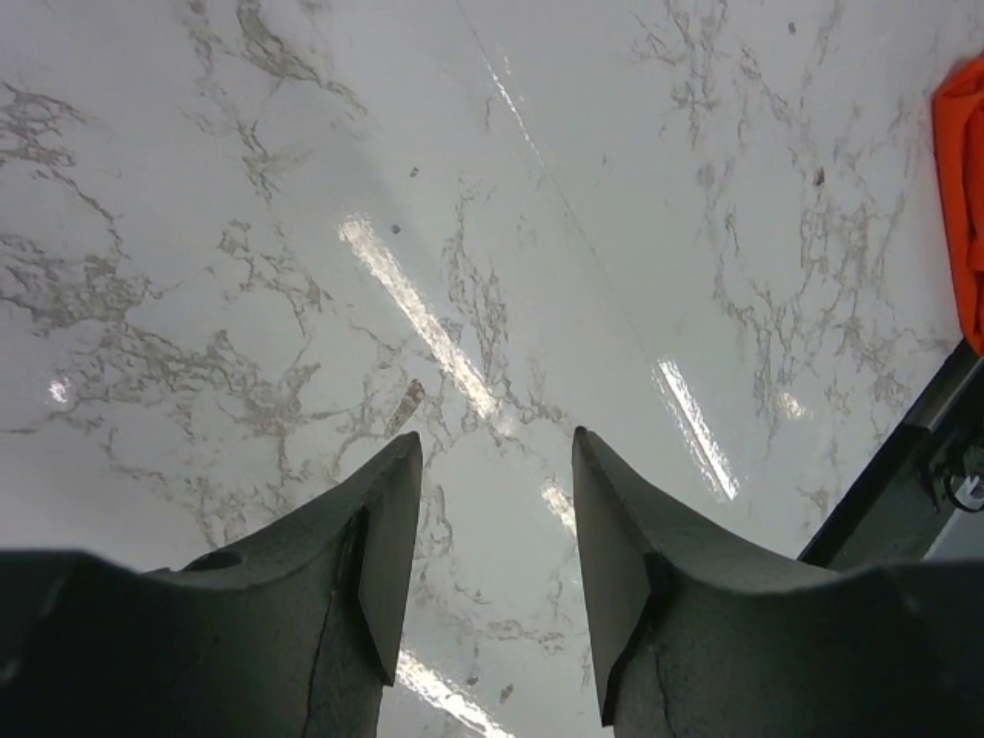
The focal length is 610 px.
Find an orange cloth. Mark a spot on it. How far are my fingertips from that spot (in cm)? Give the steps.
Where the fingertips would meet: at (493, 447), depth ≈ 14.9 cm
Orange cloth: at (958, 103), depth ≈ 39.3 cm
Forward = object depth − fingertip depth = 39.3 − 14.9 = 24.4 cm
Right of the fingertips ≈ 30.3 cm
Down from the fingertips ≈ -19.5 cm
Straight-line distance = √(forward² + right² + down²) = √(24.4² + 30.3² + (-19.5)²) = 43.5 cm
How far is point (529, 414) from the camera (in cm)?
27.9
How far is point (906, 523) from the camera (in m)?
0.500
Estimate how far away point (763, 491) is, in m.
0.390
